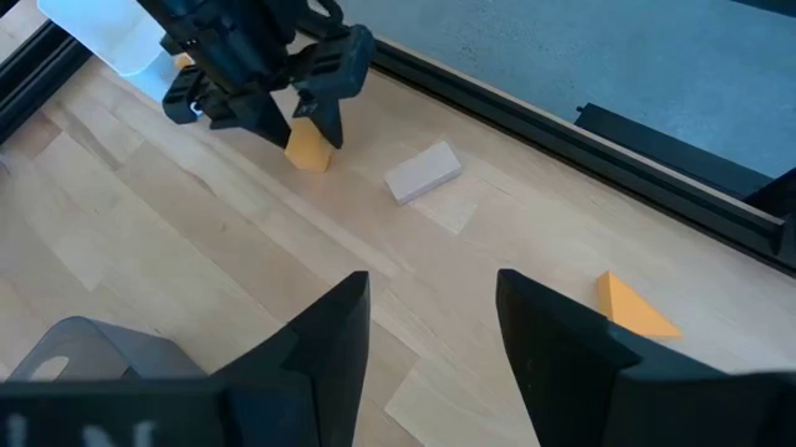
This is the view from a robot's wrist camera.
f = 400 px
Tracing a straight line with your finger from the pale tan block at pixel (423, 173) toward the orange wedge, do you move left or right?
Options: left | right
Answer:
right
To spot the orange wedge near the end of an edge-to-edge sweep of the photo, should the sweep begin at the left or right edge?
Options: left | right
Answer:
left
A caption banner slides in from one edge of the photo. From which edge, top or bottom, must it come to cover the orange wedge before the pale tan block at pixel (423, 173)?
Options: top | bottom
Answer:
bottom
